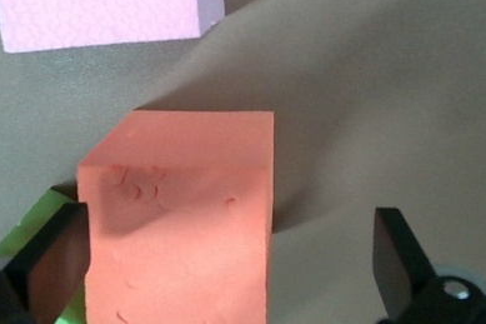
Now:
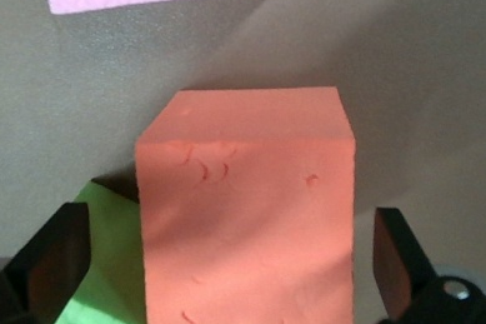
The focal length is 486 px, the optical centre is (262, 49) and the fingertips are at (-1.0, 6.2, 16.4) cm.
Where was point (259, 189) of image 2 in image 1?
[185, 209]
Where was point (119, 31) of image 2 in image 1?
[78, 55]
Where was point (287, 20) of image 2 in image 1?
[231, 50]
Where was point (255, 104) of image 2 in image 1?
[195, 127]
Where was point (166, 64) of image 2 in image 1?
[121, 86]
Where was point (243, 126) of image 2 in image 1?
[176, 151]
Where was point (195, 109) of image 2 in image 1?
[139, 131]
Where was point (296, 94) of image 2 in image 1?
[233, 119]
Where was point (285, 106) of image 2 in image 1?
[221, 131]
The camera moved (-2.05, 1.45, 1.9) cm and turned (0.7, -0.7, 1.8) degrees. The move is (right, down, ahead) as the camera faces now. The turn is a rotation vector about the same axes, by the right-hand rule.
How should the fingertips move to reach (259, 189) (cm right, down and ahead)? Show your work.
Match in image 1: (185, 209)
Lens distortion: small
Corrected for the turn = (185, 209) rotated by (-0.7, 0.7, -1.8) degrees = (196, 218)
Parallax in x = 196 − 259 = -63 px
Pixels from centre = 196 − 262 = -66 px
Depth = (focal length × move right − pixels from centre × move ahead) / parallax = (486 × (-2.05) − (-66) × 1.9) / (-63) = (-996.3 − (-125.4)) / (-63) = -870.9 / (-63) = 13.8 cm
Right of the camera = (x − centre x) × depth / focal length = (259 − 262) × 13.8 / 486 = -0.1 cm
Down from the camera = (y − centre y) × depth / focal length = (189 − 49) × 13.8 / 486 = 4.0 cm
From the fingertips = (right, down, depth) − fingertips = (-0.1, 4.0, 13.8) − (-1.0, 6.2, 16.4) = (0.9, -2.2, -2.6) cm
Between the fingers? no
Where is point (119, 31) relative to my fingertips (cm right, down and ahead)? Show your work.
Match in image 1: (78, 55)
Lens distortion: small
Corrected for the turn = (78, 55) rotated by (-0.7, 0.7, -1.8) degrees = (85, 67)
Parallax in y = 67 − 31 = 36 px
Pixels from centre = 67 − 49 = 18 px
Depth = (focal length × move down − pixels from centre × move ahead) / parallax = (486 × 1.45 − 18 × 1.9) / 36 = (704.7 − 34.2) / 36 = 670.5 / 36 = 18.6 cm
Right of the camera = (x − centre x) × depth / focal length = (119 − 262) × 18.6 / 486 = -5.5 cm
Down from the camera = (y − centre y) × depth / focal length = (31 − 49) × 18.6 / 486 = -0.7 cm
From the fingertips = (right, down, depth) − fingertips = (-5.5, -0.7, 18.6) − (-1.0, 6.2, 16.4) = (-4.5, -6.9, 2.2) cm
Between the fingers? no
